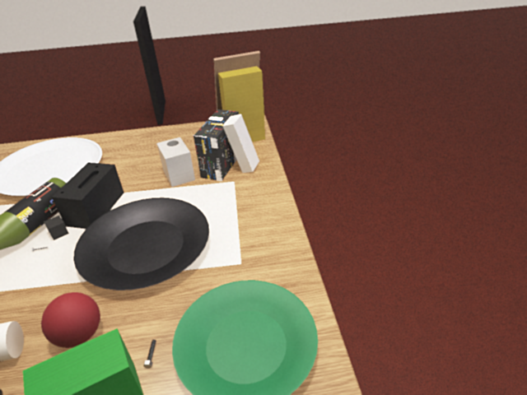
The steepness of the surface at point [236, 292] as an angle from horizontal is 29°.
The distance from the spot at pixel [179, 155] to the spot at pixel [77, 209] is 20 centimeters.
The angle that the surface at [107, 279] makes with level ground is 23°.
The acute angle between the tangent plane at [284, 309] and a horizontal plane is 28°.
